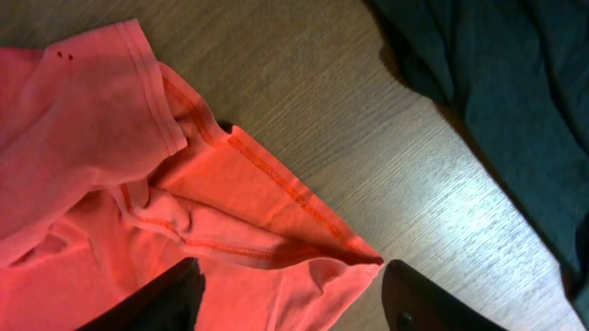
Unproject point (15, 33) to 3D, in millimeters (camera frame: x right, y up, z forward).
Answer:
(-199, 94, 213)

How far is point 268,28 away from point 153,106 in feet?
0.331

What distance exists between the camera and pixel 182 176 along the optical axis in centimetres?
23.1

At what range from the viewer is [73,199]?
20.5cm

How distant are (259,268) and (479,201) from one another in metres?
0.189

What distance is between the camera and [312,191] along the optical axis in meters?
0.239

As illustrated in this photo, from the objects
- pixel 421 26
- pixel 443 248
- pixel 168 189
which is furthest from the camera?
pixel 443 248

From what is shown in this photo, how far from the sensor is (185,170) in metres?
0.227

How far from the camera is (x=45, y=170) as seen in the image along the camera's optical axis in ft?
0.661

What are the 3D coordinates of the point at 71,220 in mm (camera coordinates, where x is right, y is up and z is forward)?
(-165, -42, 222)

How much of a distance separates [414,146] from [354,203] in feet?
0.215

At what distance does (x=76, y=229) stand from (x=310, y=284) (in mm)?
190

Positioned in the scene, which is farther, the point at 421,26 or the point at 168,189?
the point at 168,189

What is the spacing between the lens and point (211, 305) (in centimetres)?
24.9

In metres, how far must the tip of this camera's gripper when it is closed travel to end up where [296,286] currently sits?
0.169

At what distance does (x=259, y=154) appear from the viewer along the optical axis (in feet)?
0.761

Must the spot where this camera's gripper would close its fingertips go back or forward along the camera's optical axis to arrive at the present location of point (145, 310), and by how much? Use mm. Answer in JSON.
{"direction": "back", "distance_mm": 33}

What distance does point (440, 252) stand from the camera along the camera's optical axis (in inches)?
9.90

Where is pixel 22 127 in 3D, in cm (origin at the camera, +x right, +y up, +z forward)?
(-18.9, 2.6, 20.7)

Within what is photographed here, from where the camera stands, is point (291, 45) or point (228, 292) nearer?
point (291, 45)

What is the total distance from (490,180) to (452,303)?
0.725 feet

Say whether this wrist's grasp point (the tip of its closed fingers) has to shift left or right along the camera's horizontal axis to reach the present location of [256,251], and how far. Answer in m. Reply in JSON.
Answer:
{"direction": "left", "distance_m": 0.029}

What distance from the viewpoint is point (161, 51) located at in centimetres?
21.9

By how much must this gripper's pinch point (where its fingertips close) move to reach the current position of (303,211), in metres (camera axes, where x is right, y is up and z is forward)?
(0.009, -0.002, 0.146)

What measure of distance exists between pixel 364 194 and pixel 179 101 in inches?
6.33

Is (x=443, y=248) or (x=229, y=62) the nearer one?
(x=229, y=62)

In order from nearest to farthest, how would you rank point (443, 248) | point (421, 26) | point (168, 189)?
point (421, 26)
point (168, 189)
point (443, 248)
